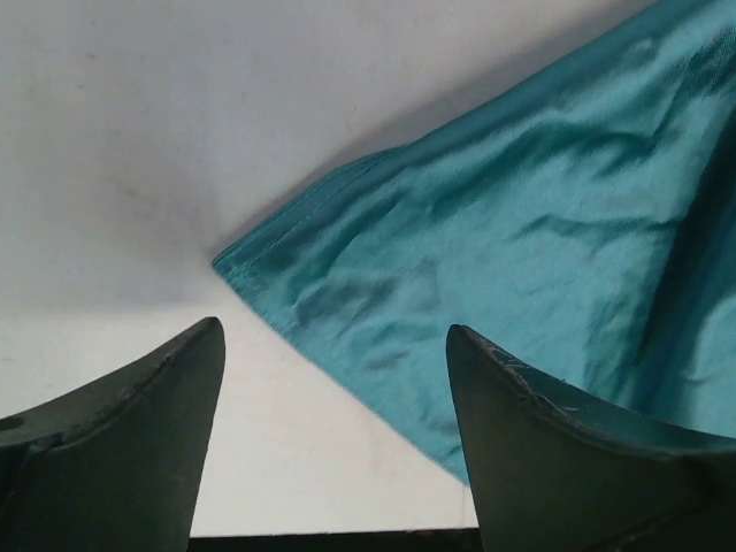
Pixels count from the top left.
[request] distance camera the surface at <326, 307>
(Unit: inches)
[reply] 6.7 inches
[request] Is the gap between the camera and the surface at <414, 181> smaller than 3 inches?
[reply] no
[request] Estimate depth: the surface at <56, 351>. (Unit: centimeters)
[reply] 15.2 centimeters
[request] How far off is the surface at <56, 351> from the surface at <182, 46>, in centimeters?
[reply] 10.3 centimeters
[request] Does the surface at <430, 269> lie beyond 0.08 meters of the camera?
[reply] yes
